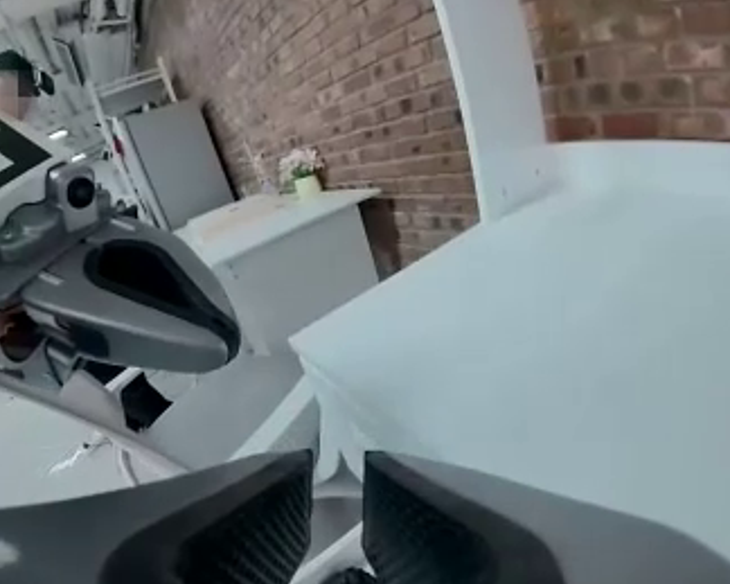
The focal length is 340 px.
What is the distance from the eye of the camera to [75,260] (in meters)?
0.15

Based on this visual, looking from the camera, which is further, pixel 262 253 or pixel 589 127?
pixel 262 253

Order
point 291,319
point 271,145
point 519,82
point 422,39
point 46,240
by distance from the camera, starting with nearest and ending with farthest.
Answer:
point 46,240 < point 519,82 < point 422,39 < point 291,319 < point 271,145

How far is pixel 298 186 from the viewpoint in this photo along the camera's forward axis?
134.9 centimetres

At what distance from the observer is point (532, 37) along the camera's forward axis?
55.2 centimetres

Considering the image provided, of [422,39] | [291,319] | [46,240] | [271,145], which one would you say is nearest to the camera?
[46,240]

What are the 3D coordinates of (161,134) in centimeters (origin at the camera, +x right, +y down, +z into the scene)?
(-127.0, -100.1, 182.4)

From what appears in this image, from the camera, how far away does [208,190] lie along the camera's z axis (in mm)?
2103

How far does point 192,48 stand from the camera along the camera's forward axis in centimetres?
173.0

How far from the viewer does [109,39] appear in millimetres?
2173

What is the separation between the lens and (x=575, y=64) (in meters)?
0.52

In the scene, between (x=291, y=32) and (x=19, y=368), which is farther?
(x=291, y=32)

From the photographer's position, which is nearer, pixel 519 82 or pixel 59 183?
pixel 59 183

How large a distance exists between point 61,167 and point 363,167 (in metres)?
1.08

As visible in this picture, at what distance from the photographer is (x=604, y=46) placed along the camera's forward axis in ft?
1.53

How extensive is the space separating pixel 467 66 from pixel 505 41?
0.13 meters

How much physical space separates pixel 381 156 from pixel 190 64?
183.3 cm

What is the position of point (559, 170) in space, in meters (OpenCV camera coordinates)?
(0.368, -0.226, 0.584)

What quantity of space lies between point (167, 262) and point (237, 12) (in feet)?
5.46

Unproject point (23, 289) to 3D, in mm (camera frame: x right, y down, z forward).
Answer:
(-164, -1, 120)

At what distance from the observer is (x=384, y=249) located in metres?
1.29

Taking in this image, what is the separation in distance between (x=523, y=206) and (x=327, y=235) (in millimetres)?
610

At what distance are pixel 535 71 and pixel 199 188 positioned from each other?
2075mm
